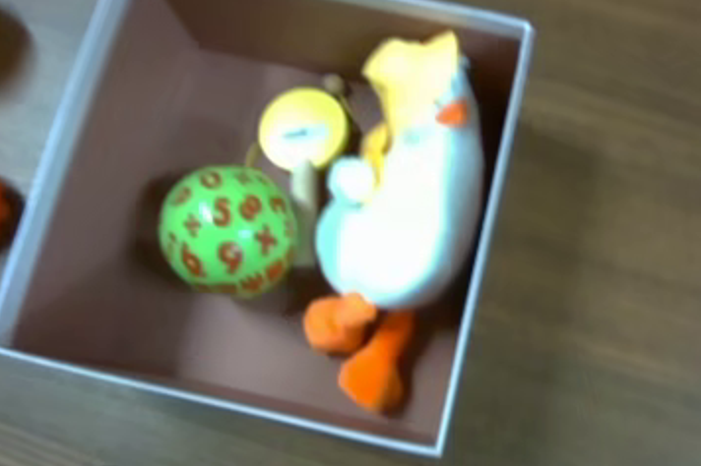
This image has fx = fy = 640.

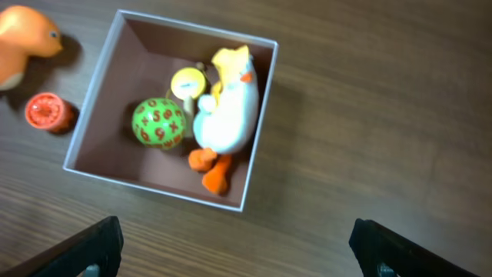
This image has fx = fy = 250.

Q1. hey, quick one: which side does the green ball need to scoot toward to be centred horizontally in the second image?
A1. right

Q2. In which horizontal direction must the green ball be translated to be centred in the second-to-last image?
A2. right

